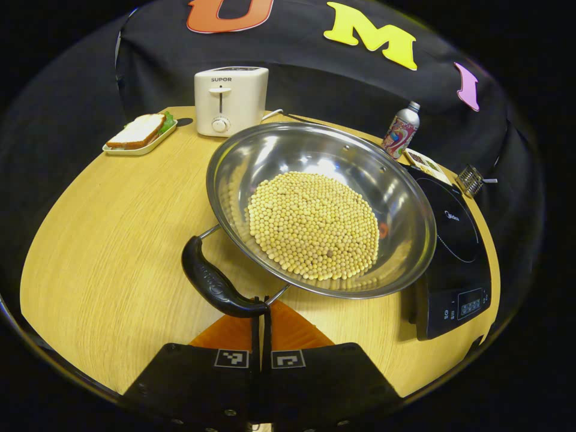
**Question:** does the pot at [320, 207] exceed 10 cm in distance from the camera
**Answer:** yes

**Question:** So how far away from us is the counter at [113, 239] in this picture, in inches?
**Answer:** 6.1

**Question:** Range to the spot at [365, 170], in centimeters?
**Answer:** 26.5

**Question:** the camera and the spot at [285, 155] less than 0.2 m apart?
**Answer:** no

